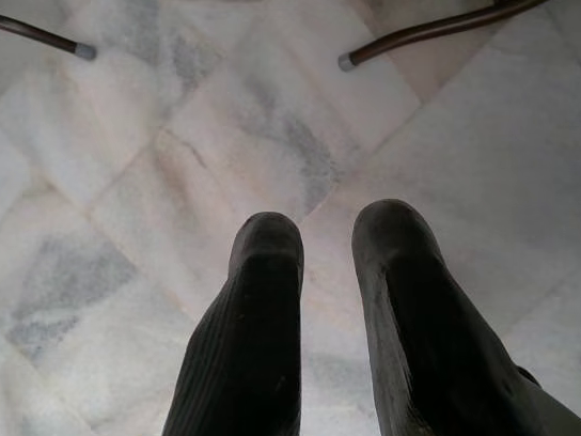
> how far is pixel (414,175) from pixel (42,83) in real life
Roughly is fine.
Roughly 68 cm.
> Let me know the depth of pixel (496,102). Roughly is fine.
Roughly 65 cm.
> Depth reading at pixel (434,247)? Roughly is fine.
Roughly 9 cm.
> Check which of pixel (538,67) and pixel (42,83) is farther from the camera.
Pixel (42,83).
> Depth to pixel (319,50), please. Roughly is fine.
Roughly 70 cm.
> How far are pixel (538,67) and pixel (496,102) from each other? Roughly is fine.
Roughly 8 cm.
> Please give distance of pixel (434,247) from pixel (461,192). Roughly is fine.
Roughly 61 cm.
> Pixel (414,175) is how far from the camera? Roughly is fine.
Roughly 67 cm.
